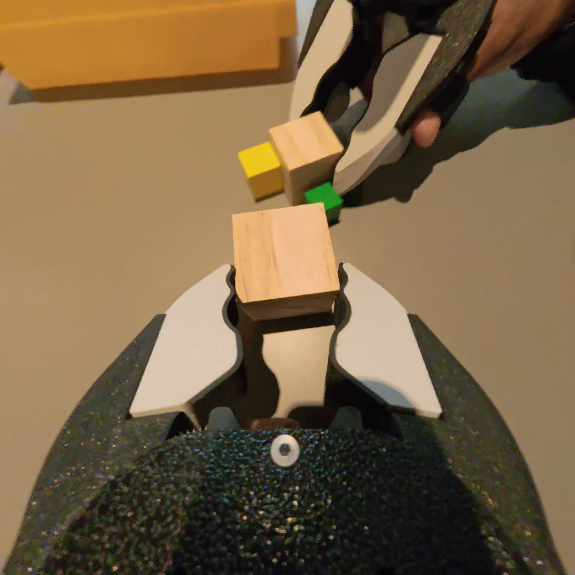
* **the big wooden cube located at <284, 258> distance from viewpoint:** 0.12 m
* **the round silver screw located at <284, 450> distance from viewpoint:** 0.05 m
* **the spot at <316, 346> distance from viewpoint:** 0.16 m
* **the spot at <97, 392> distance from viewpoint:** 0.06 m
